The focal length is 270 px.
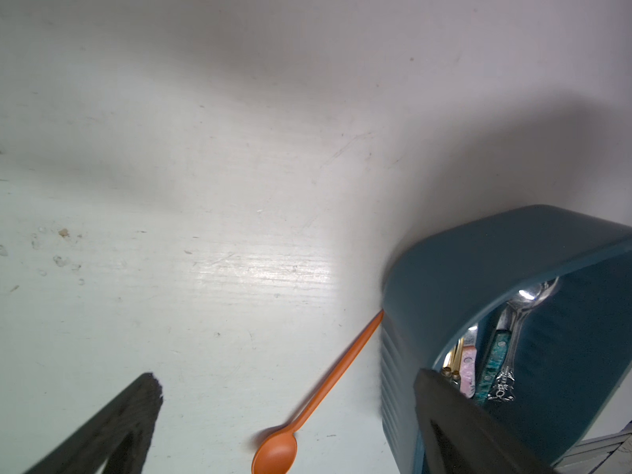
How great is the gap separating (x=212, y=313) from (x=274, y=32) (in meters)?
0.140

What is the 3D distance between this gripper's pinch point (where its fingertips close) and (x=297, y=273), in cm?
7.4

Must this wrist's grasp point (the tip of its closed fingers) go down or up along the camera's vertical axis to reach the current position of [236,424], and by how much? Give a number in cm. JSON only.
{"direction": "down", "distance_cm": 9.3}

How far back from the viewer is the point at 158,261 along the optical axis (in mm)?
133

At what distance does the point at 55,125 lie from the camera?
0.096 metres

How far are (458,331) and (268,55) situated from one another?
144mm

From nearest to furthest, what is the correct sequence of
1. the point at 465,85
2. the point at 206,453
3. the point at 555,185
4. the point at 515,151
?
1. the point at 465,85
2. the point at 515,151
3. the point at 555,185
4. the point at 206,453

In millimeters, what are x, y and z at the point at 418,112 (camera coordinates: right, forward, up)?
(52, 142, 60)

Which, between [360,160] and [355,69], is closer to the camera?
[355,69]

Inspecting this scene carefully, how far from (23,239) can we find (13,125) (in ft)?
0.157

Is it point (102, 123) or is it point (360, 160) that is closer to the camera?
point (102, 123)

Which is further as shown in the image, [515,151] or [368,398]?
[368,398]

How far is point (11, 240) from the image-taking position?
0.352 ft

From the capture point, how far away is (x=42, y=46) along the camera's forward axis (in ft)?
0.282

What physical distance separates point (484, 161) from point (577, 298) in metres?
0.167

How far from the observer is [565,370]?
0.848 feet

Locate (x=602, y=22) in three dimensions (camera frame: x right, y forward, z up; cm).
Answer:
(14.9, 15.4, 10.6)

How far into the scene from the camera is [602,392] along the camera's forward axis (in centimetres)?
23.6

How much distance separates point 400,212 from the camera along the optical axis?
0.167m

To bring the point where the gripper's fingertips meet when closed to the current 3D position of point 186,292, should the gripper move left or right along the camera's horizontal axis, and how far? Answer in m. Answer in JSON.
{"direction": "left", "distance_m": 0.065}

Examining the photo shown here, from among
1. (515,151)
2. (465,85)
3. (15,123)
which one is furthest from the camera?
(515,151)

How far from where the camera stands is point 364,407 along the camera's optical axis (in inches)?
10.05

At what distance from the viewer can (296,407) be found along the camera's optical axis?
225 mm

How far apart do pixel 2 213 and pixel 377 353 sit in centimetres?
24.3

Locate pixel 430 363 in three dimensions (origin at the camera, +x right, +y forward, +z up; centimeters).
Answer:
(5.6, 14.0, -5.9)

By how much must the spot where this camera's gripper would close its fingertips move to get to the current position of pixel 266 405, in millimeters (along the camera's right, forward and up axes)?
(-32, 117, -78)

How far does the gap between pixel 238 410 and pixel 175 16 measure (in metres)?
0.233
